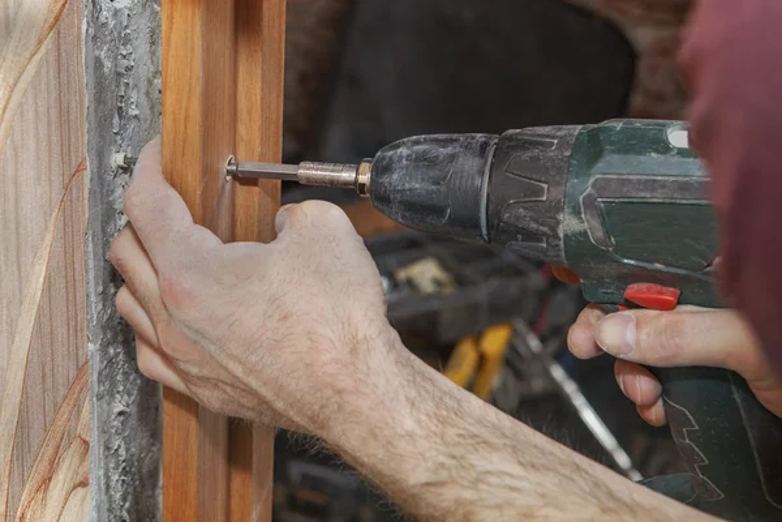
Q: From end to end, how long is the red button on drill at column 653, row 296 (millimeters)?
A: 25
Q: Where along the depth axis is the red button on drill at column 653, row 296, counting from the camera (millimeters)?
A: 599
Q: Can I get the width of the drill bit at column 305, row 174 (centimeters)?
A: 1.0
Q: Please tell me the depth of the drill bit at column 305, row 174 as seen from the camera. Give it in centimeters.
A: 59.6
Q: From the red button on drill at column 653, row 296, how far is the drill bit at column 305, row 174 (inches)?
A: 6.8
